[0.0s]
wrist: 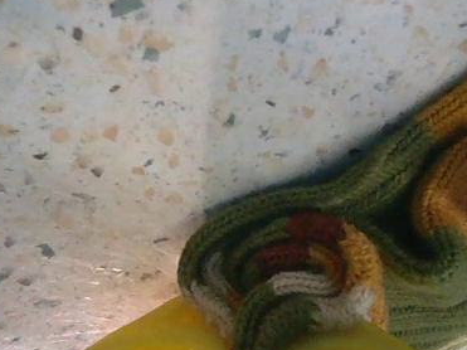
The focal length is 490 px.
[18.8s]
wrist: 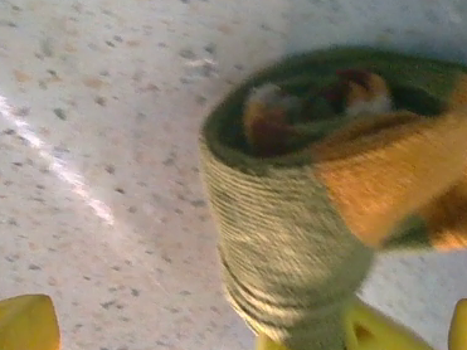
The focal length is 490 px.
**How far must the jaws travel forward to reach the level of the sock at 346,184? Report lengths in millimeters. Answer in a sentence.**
Along where the gripper points, the separation between its tips and the sock at 346,184 is 20mm.

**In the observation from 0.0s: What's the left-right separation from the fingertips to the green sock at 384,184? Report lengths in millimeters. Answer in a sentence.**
To line the gripper up with the green sock at 384,184, it needs to move 23mm right.

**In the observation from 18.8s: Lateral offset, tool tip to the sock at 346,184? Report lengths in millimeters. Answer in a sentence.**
The lateral shift required before the jaws line up with the sock at 346,184 is 19mm right.

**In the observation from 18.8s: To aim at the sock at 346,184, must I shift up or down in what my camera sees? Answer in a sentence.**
To be aimed dead at the sock at 346,184, I should move in my camera view up.

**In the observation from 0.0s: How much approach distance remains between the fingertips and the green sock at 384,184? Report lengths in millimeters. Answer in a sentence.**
Ignoring sideways offset, the green sock at 384,184 is ahead of the fingertips along the tool axis by 5mm.

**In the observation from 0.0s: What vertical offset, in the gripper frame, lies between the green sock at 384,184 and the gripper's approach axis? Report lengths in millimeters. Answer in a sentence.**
In end-effector coordinates, the vertical delta from the gripper's pointing axis to the green sock at 384,184 is 28mm up.

